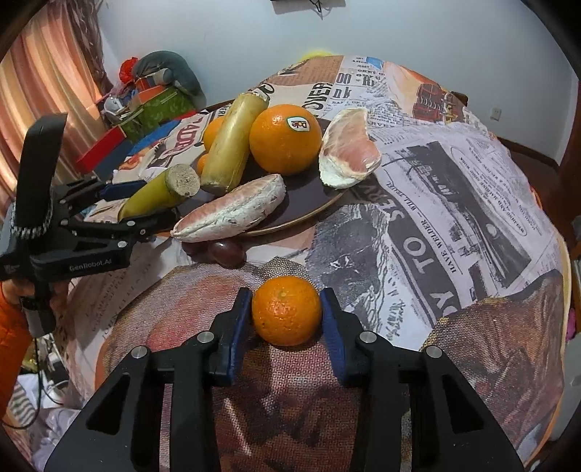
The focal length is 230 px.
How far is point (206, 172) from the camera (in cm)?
18.2
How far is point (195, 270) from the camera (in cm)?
16.1
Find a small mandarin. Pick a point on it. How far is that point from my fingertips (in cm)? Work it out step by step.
Where the fingertips would meet: pixel (285, 303), depth ≈ 12.9 cm
Small mandarin: pixel (286, 310), depth ≈ 10.0 cm
Ahead = object depth - fingertip depth = 10.0 - 12.9 = -2.9 cm
Right of the fingertips ≈ 0.0 cm
Down from the fingertips ≈ -0.5 cm
Distance = √(ahead² + right² + down²) = √((-2.9)² + 0.0² + (-0.5)²) = 2.9 cm
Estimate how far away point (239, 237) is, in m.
0.16
